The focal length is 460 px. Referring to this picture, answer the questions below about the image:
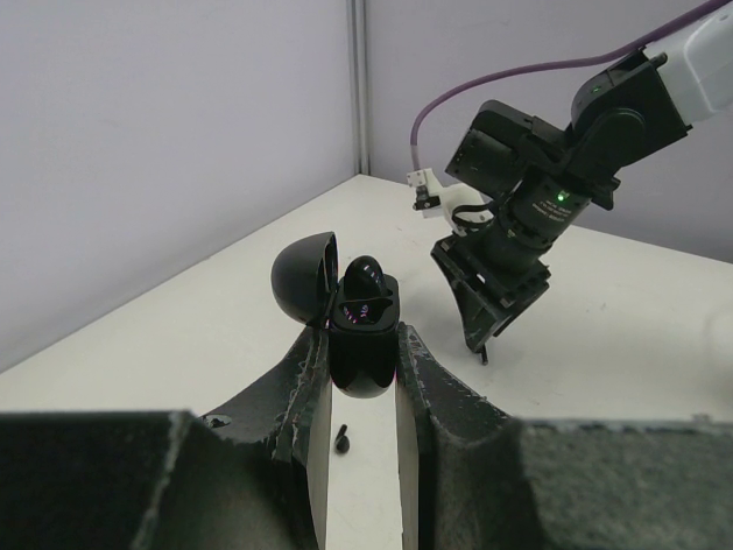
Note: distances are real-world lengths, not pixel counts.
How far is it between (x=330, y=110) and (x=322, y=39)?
12.4 cm

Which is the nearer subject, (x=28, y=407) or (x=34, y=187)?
(x=28, y=407)

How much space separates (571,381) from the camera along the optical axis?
47.6cm

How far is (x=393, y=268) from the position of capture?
2.181 ft

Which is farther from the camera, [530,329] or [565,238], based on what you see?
[565,238]

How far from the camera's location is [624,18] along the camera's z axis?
24.69 inches

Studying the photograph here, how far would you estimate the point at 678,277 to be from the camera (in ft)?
2.047

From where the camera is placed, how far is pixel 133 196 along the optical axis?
0.607 metres

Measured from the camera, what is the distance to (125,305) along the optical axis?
61.3 cm

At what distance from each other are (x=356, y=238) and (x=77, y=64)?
425mm

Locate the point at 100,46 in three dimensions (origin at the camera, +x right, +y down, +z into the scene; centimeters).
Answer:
(-30.6, -26.4, 52.3)

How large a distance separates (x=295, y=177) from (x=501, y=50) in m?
0.411

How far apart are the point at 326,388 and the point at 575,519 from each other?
80 millimetres

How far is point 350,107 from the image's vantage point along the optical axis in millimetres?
918

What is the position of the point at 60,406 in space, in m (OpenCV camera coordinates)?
(-0.321, 0.137, 0.471)

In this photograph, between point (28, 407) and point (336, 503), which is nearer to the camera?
point (336, 503)

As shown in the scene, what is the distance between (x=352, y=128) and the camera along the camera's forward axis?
3.102ft

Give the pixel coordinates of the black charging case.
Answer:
[363,352]
